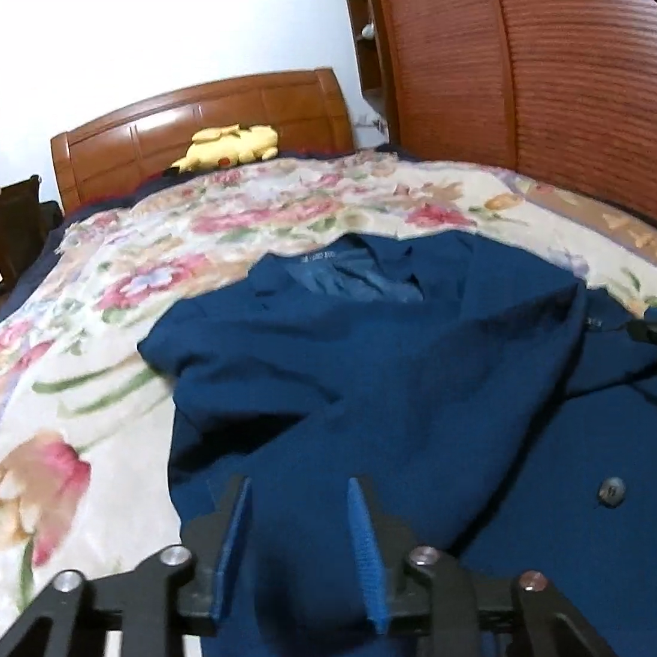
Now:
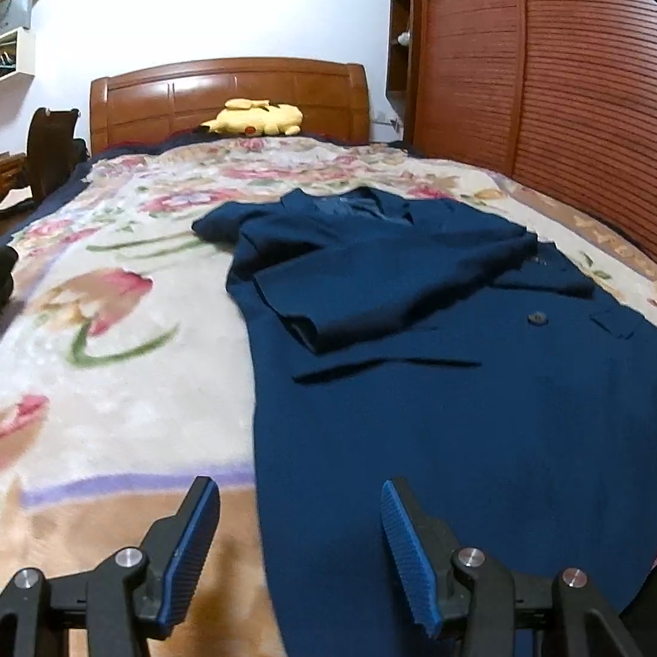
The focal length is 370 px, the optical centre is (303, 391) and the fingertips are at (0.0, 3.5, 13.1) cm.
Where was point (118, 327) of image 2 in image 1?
[59, 556]
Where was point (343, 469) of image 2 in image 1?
out of view
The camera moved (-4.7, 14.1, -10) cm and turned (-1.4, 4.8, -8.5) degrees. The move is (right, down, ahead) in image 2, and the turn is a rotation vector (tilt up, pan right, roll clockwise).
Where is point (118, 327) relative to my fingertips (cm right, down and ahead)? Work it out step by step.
In image 1: (59, 556)
Lens distortion: too large to triangulate
Depth ≈ 28.5 cm
Right of the camera ≈ -15.8 cm
Down from the camera ≈ -5.5 cm
Offset = (right, down, depth) - fingertips = (-15.8, -5.5, 28.5) - (0.0, 3.5, 13.1) = (-15.8, -9.0, 15.4) cm
Would closing now pinch that exact spot? no
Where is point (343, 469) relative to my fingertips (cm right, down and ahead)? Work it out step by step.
In image 1: out of view, so can't triangulate
Depth ≈ 15.8 cm
Right of the camera = (x - centre x) × depth / focal length = (343 - 303) × 15.8 / 370 = 1.7 cm
Down from the camera = (y - centre y) × depth / focal length = (469 - 391) × 15.8 / 370 = 3.3 cm
Offset = (right, down, depth) - fingertips = (1.7, 3.3, 15.8) - (0.0, 3.5, 13.1) = (1.7, -0.2, 2.7) cm
Would closing now pinch that exact spot? no
